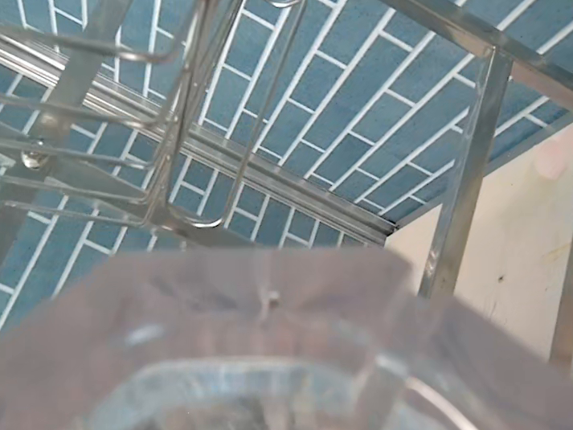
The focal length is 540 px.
How much farther from the camera is pixel (397, 183) than pixel (525, 112) in m?

0.188

Please report the distance between the lens and pixel (23, 74). (Unit: m)

0.729

I'd like the distance from the camera to pixel (380, 145). (Unit: m)

0.661

What depth would a depth sensor at the camera report for pixel (548, 6) in m?

0.438

Is pixel (418, 42) nearer to the camera than pixel (243, 223), or the other way round?

pixel (418, 42)

What's the straight distance from pixel (418, 42) over to pixel (380, 145) in m?

0.166

